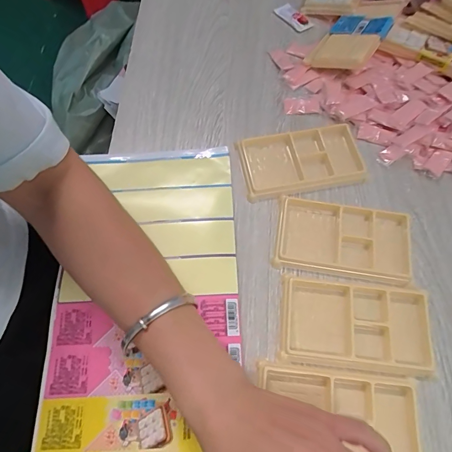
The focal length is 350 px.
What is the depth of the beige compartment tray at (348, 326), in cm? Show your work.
Opposite edges: (280, 319), (431, 338)
Physical span ~ 14.0 cm
Span in pixels = sqrt((431 - 280)**2 + (338 - 319)**2) = 152 px
Depth = focal length * physical span / span in pixels = 350 * 14.0 / 152 = 32.2 cm
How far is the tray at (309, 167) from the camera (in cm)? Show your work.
Opposite edges: (242, 172), (359, 151)
Physical span ~ 13.2 cm
Span in pixels = sqrt((359 - 242)**2 + (172 - 151)**2) = 119 px
Depth = focal length * physical span / span in pixels = 350 * 13.2 / 119 = 38.8 cm
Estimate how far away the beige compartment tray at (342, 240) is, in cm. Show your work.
Opposite edges: (277, 230), (410, 250)
Physical span ~ 13.8 cm
Span in pixels = sqrt((410 - 277)**2 + (250 - 230)**2) = 134 px
Depth = focal length * physical span / span in pixels = 350 * 13.8 / 134 = 36.0 cm
